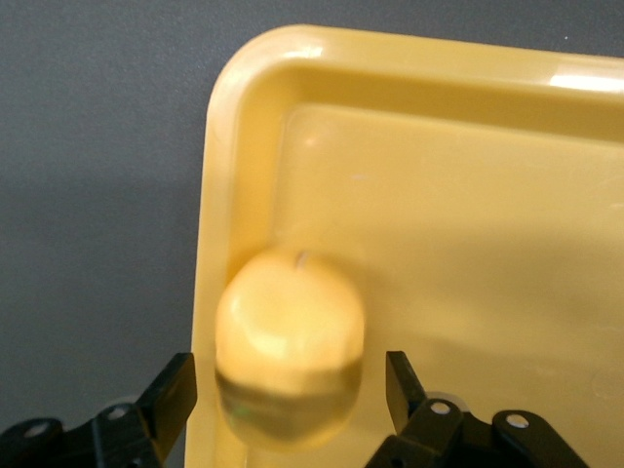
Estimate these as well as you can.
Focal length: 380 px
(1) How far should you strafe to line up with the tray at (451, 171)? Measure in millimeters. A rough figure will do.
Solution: Right 71 millimeters.
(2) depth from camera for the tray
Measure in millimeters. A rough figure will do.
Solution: 166 millimeters.
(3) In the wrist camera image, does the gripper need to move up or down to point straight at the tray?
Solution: Up.
